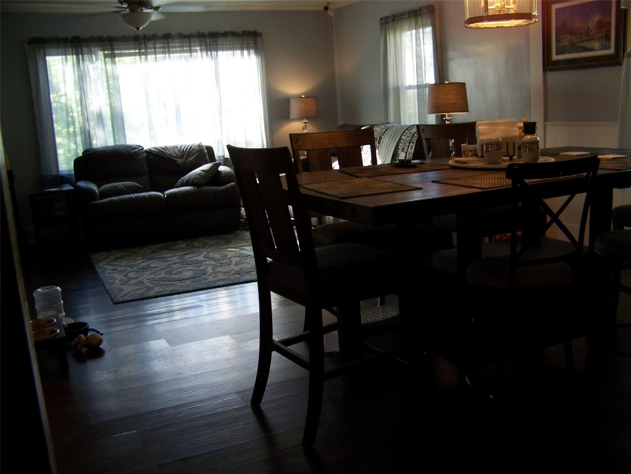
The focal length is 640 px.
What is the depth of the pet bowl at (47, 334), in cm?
316.7
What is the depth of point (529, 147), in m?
2.763
